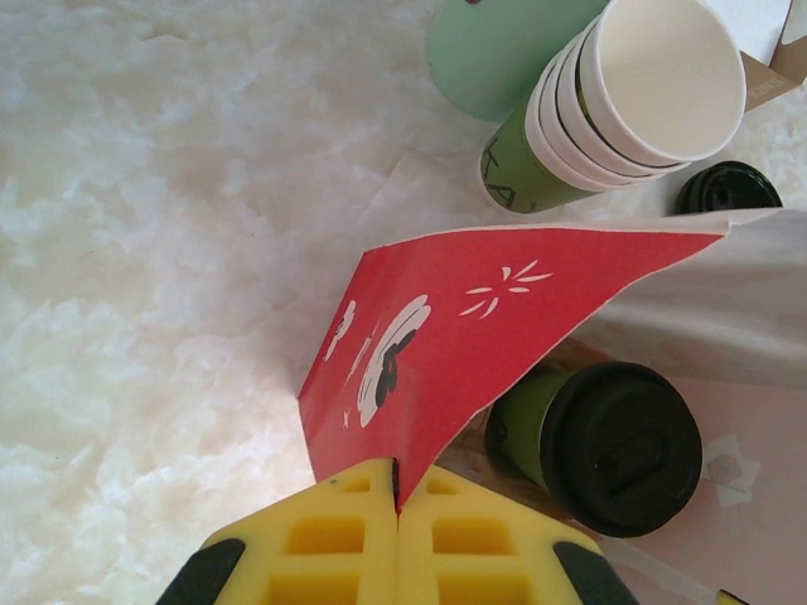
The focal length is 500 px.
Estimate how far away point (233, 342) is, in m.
0.322
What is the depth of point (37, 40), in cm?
30.5
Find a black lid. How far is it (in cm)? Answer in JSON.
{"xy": [621, 437], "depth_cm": 23.9}
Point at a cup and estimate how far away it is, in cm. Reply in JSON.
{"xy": [662, 76], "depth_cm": 23.4}
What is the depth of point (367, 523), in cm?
7.0
